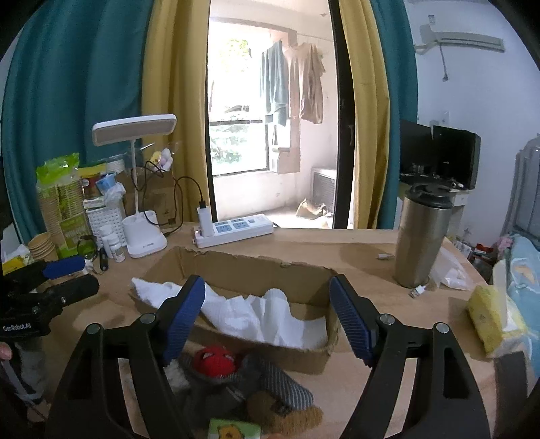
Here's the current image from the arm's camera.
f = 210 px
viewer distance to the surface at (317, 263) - 389 millimeters
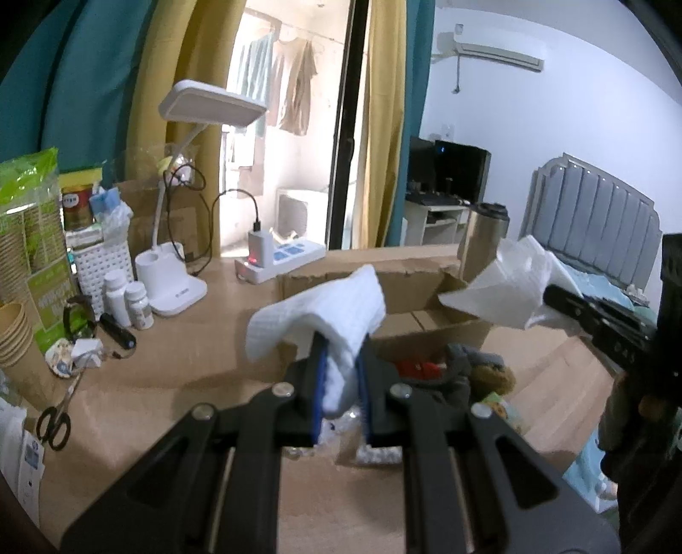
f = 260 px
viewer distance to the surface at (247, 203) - 2404 millimeters
